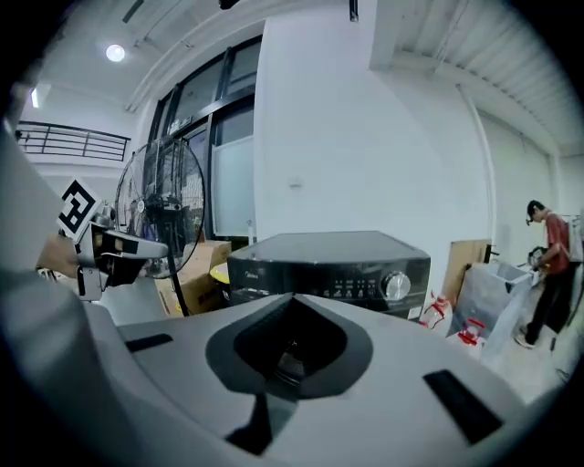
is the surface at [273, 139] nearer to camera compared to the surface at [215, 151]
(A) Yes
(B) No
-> A
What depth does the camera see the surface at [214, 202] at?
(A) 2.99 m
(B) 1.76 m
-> B
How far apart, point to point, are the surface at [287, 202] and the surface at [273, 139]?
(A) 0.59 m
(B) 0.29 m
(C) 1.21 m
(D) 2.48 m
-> A
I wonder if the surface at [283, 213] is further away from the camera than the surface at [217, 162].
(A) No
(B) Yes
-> A
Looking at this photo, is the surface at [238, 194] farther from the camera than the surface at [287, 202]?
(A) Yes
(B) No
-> A
